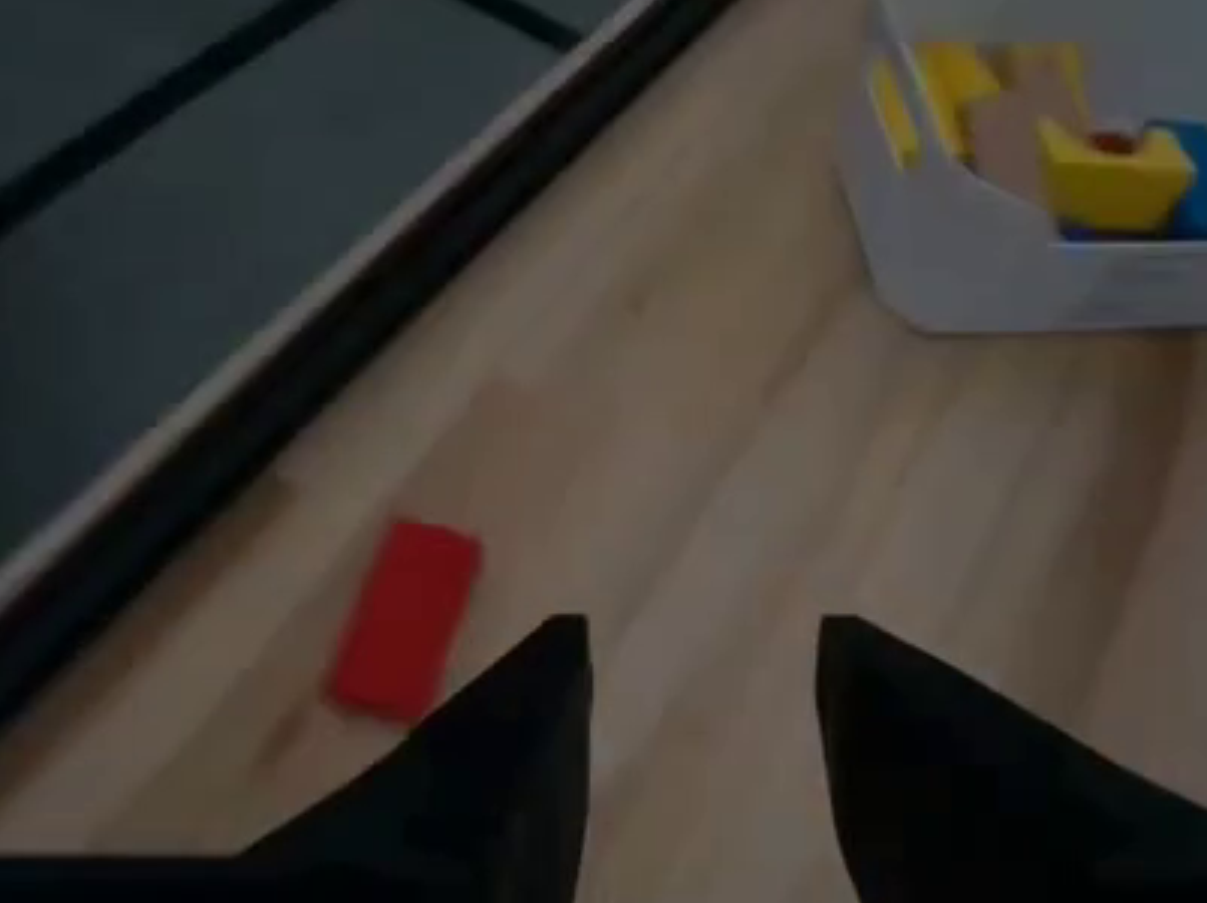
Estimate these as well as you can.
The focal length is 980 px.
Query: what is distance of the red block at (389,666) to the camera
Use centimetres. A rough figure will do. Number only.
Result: 29
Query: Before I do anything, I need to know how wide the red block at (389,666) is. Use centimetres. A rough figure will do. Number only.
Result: 3
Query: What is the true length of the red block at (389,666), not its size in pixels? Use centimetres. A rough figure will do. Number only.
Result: 6
